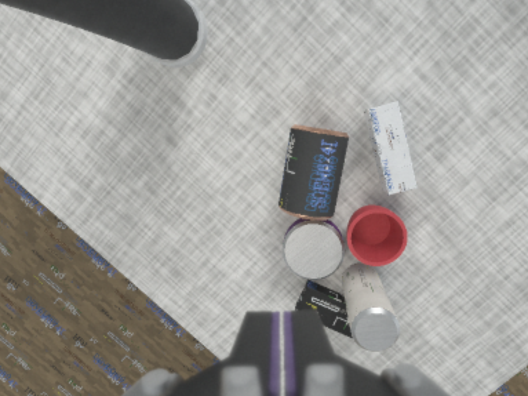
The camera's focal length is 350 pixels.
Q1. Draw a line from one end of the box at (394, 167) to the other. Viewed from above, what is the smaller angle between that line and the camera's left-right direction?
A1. about 74 deg

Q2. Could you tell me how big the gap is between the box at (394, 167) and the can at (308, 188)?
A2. about 3.0 centimetres

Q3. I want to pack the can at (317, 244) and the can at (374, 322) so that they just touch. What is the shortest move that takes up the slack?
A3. about 1.7 centimetres

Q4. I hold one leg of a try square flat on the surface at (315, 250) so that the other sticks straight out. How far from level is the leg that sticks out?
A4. about 90 deg

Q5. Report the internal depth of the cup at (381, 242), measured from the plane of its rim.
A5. about 4.9 centimetres

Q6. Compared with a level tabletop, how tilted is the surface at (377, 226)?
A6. about 0 deg

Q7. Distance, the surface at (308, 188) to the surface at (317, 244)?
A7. about 9.3 centimetres

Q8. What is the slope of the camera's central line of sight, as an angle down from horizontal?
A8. about 76 deg

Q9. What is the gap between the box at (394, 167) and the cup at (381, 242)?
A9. about 1.7 centimetres

